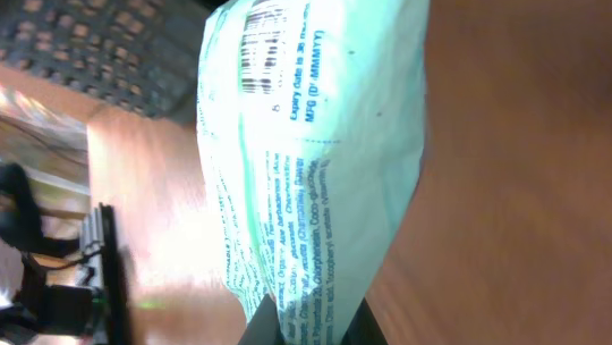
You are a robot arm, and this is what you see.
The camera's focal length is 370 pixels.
Along the camera's viewing axis, the surface at (603,253) is 222 mm out.
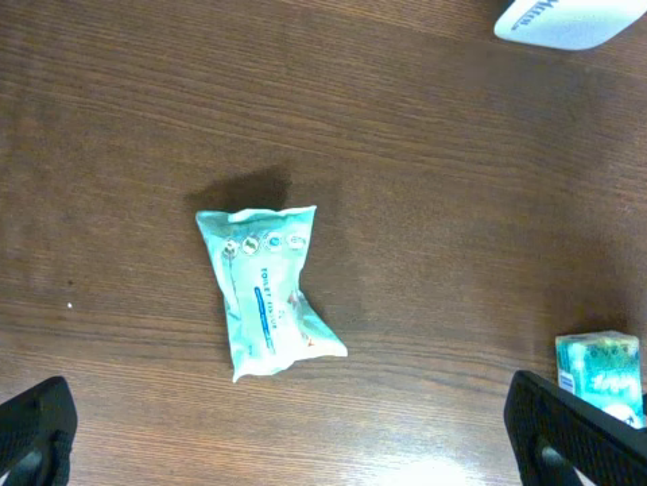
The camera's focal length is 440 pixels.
Along the camera's viewing axis, the surface at (11,335) is 293 mm out.
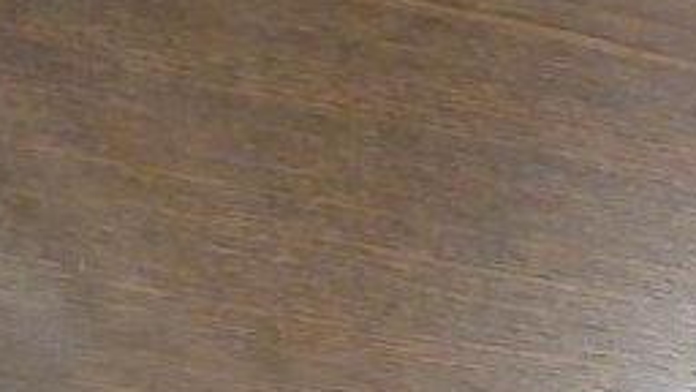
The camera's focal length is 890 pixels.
Along the camera's viewing axis, the surface at (523,270) is 203 mm out.
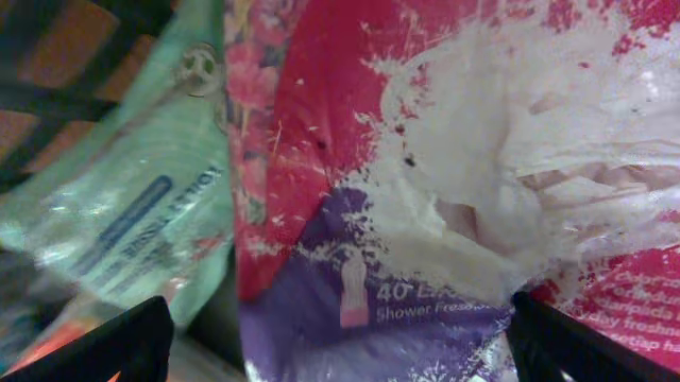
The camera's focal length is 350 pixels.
Along the camera's viewing axis, the surface at (185,293) is 121 mm out.
